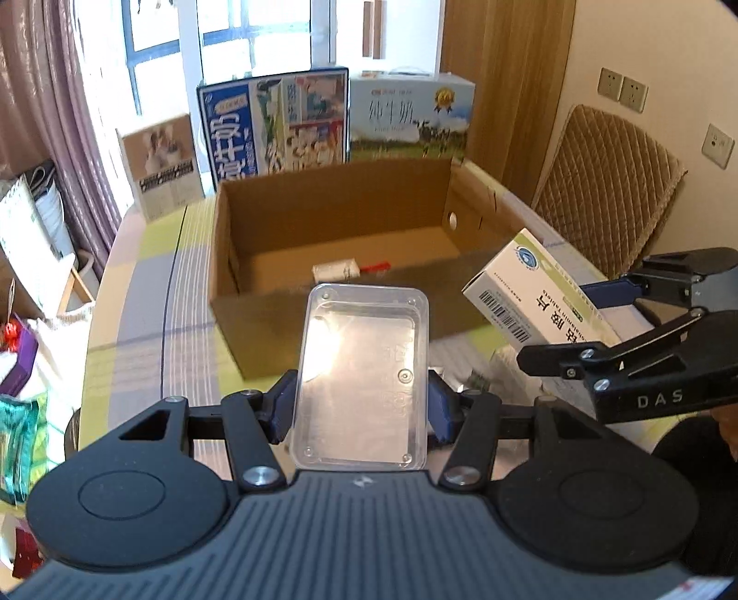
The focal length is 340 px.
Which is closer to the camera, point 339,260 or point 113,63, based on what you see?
point 339,260

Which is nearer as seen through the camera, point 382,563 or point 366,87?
point 382,563

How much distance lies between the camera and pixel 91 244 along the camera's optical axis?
1.26 metres

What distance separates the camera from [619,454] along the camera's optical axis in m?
0.06

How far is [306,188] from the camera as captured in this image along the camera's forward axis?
1.424 ft

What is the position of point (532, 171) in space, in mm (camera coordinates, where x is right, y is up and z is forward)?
(591, 422, 1043)

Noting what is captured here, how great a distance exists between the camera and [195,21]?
104.2cm

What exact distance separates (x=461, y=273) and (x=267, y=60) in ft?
10.22

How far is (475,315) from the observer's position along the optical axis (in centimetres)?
37.9

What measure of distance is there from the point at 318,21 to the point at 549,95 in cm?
111.2

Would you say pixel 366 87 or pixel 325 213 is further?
pixel 366 87

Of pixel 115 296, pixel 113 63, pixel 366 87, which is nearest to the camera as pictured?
pixel 115 296

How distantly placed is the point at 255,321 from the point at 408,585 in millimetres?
266

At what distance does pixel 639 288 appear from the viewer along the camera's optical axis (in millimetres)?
167

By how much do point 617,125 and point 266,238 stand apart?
939mm

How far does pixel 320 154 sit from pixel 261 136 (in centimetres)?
12.8

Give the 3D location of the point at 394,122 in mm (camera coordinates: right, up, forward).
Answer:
(66, 343, 636)

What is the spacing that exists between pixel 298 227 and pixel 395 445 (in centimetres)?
39.2

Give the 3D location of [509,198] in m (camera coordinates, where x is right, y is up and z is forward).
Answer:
(0.303, 0.193, 0.643)

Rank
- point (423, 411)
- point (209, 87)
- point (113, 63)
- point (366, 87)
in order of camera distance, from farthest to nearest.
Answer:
point (113, 63) → point (366, 87) → point (209, 87) → point (423, 411)

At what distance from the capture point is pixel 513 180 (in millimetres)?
1044

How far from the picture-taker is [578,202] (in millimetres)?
870

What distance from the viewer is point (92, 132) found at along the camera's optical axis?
0.99 m
